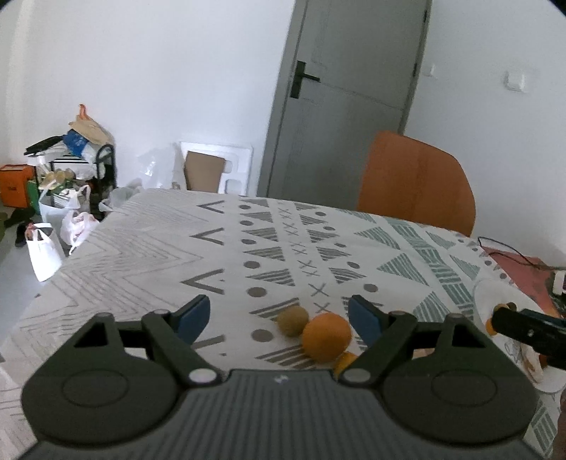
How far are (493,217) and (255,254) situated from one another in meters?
1.08

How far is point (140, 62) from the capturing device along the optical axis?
1.16 m

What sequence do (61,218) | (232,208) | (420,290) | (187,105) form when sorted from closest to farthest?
(420,290) < (232,208) < (61,218) < (187,105)

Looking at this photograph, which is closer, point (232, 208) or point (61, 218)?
point (232, 208)

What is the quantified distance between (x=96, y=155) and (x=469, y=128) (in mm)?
2024

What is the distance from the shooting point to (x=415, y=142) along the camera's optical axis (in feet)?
2.34

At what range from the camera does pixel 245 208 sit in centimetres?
39.9

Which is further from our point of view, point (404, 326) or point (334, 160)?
point (334, 160)

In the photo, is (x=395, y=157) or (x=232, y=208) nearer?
(x=232, y=208)

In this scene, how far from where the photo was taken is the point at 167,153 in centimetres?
134.5

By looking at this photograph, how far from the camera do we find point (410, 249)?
386 millimetres

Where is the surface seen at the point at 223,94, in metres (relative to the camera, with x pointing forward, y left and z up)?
(1.353, 0.334, 0.827)

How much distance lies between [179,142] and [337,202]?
110.4 cm

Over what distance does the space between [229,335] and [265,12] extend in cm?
163.5

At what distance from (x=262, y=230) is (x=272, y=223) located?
0.03m

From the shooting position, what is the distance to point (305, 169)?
5.348 ft

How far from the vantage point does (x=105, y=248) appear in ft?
0.84

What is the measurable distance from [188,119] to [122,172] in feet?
1.89

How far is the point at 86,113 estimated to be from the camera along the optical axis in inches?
48.92

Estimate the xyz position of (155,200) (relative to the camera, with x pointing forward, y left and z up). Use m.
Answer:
(0.378, 0.196, 0.057)

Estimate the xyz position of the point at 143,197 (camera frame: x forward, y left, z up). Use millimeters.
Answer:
(382, 221, 64)

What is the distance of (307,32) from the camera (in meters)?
1.18

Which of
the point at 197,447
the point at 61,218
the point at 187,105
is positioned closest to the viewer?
the point at 197,447
